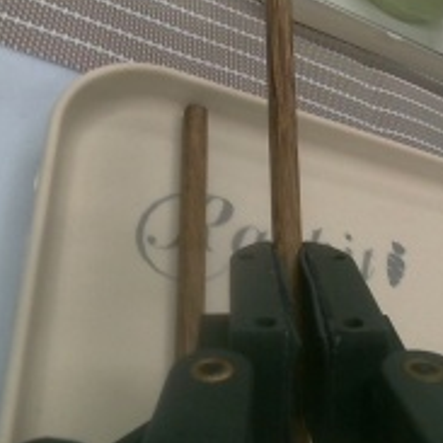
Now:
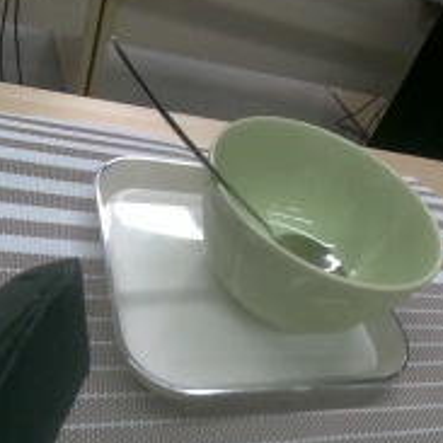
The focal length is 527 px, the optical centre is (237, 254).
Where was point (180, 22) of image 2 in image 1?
out of view
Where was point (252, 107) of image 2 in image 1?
out of view
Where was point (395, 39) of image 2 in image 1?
out of view
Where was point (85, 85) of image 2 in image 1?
out of view
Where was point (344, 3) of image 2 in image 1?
out of view
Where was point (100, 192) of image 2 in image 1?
out of view
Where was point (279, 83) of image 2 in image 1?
out of view
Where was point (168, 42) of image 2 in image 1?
out of view
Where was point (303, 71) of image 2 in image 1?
out of view
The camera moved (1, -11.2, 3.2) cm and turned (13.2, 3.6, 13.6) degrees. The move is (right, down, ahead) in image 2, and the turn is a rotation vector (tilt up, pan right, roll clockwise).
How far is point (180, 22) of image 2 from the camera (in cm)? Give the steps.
Same point in image 1: out of view, so can't triangulate
Depth ≈ 139.9 cm
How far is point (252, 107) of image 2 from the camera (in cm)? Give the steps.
Same point in image 1: out of view, so can't triangulate
Depth ≈ 181.0 cm
